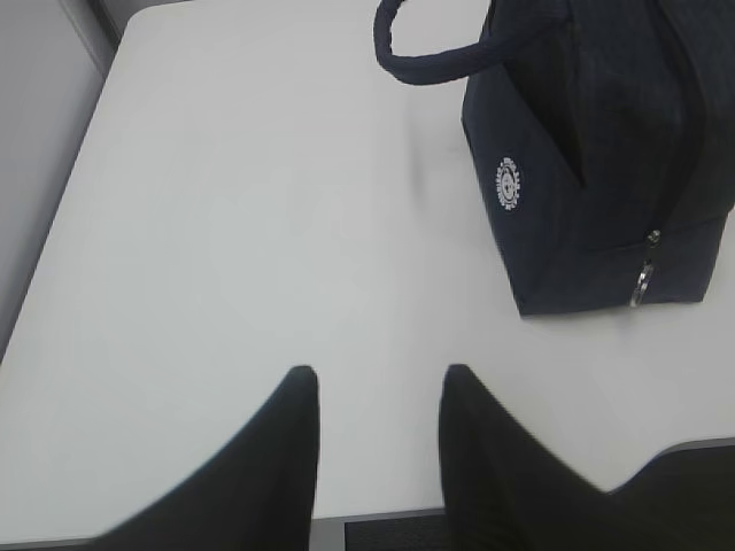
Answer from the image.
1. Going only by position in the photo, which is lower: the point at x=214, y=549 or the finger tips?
The point at x=214, y=549
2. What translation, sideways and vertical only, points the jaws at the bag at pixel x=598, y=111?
Right 106 millimetres, up 43 millimetres
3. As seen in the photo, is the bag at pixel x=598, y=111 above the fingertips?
Yes
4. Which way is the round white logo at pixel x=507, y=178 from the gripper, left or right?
Right
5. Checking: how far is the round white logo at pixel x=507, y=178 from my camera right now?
382 millimetres
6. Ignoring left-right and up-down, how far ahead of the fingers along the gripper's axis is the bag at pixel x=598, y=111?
180 millimetres
